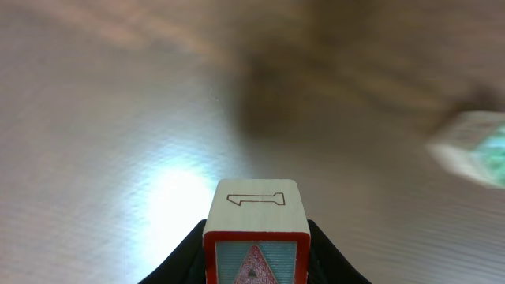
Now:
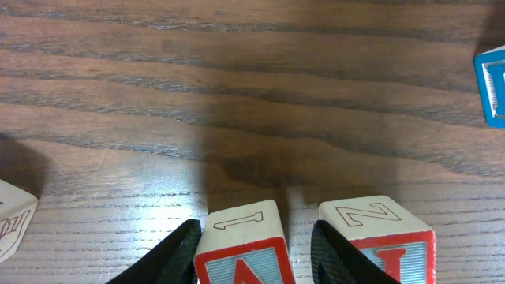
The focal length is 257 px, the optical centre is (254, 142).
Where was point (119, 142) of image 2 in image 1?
out of view
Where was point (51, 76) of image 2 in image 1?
out of view
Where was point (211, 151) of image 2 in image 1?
out of view
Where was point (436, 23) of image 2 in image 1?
out of view
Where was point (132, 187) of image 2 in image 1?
out of view
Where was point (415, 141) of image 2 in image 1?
out of view
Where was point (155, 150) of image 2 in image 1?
out of view
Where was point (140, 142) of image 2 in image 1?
out of view
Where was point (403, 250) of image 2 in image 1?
out of view
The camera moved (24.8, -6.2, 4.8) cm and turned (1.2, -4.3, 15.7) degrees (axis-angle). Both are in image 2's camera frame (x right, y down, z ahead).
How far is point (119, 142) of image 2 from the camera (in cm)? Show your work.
Same point in image 1: out of view, so can't triangulate
Depth by eye ≈ 10.3 cm
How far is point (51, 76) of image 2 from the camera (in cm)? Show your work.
Same point in image 1: out of view, so can't triangulate
Depth by eye ≈ 9.8 cm
